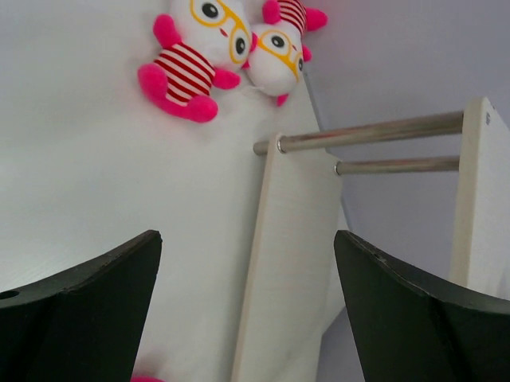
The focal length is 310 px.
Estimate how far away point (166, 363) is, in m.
0.461
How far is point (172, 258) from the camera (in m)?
0.465
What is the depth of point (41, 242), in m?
0.358
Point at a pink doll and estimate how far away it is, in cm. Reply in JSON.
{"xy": [205, 40], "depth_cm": 41.2}
